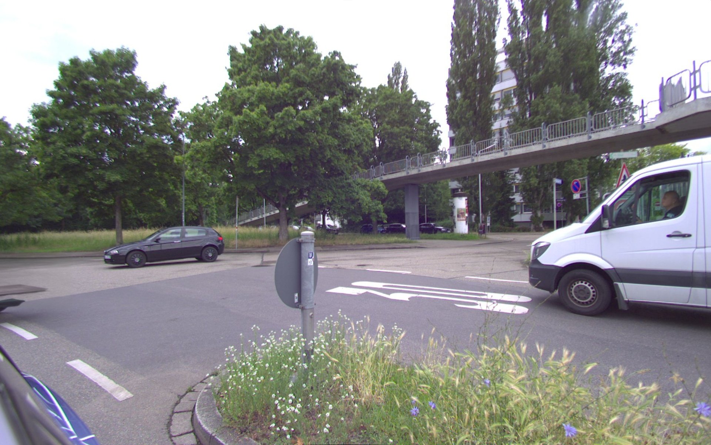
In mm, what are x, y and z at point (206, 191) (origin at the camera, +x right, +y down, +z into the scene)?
(-19323, -3826, 49635)

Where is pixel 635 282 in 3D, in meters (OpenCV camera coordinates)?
(4.06, 0.84, 5.26)

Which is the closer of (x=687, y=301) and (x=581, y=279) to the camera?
(x=687, y=301)

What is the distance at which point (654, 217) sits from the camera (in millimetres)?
5123

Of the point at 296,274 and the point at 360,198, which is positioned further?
the point at 360,198

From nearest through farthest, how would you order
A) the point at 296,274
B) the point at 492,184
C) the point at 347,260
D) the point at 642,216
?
1. the point at 642,216
2. the point at 296,274
3. the point at 347,260
4. the point at 492,184

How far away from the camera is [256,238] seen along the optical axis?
26898 mm

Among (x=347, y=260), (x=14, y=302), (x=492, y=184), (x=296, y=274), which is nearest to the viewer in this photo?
(x=14, y=302)

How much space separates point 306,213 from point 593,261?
37.8 m

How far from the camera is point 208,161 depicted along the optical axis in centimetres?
2132

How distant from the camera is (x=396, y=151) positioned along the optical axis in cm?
4090

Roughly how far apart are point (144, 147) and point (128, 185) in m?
3.33

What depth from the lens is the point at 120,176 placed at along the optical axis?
848 inches

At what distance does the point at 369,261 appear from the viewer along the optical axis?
47.0 ft

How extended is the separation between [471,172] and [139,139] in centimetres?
2104

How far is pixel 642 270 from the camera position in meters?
5.21

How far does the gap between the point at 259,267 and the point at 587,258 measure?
977cm

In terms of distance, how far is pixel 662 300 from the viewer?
5059mm

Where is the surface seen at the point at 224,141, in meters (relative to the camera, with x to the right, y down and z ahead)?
(-6.45, -3.96, 18.98)

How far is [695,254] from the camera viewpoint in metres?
4.81

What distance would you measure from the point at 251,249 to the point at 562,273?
67.0 feet

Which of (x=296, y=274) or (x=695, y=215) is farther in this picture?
(x=296, y=274)

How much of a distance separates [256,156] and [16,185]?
20.4 m
